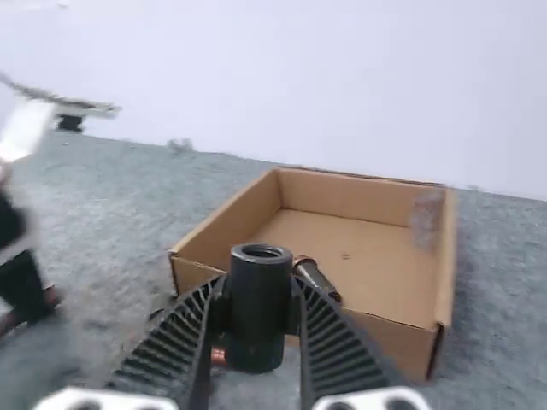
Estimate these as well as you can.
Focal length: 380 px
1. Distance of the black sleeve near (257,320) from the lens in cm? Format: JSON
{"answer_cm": 10}
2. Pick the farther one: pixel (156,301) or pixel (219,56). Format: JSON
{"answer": "pixel (219,56)"}
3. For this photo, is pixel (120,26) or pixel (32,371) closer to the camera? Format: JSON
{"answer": "pixel (32,371)"}
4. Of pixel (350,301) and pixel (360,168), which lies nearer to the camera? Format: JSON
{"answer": "pixel (350,301)"}
